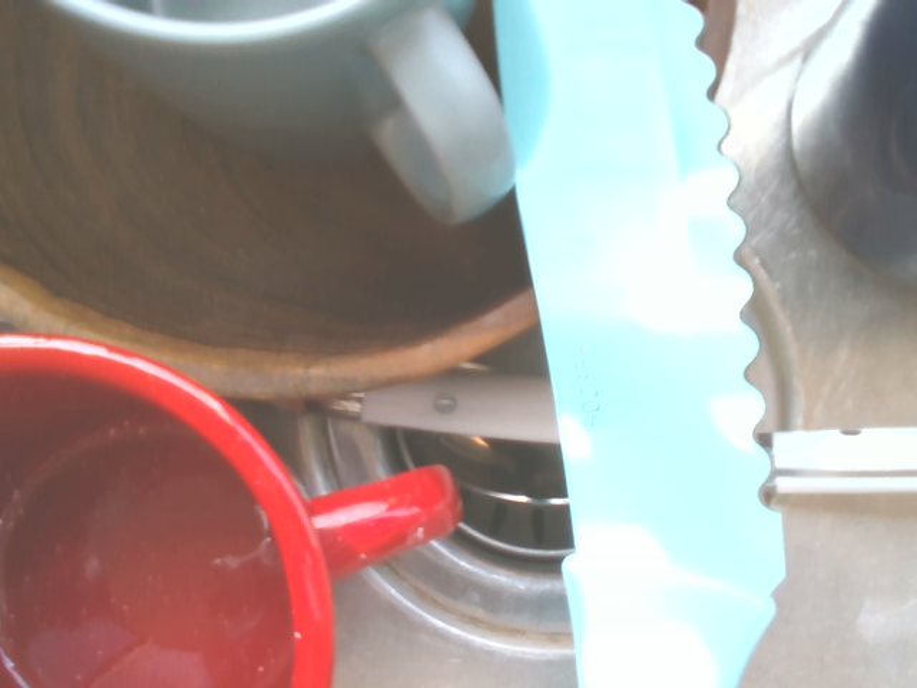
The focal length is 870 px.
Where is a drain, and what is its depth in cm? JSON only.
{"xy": [510, 480], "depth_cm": 21.5}
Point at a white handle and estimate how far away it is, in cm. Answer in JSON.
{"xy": [495, 407], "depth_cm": 20.9}
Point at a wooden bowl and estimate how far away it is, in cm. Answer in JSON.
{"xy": [268, 278], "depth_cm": 21.3}
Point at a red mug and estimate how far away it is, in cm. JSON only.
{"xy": [169, 559], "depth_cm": 21.1}
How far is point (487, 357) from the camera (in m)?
0.218
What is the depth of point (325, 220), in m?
0.215
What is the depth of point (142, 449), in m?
0.213
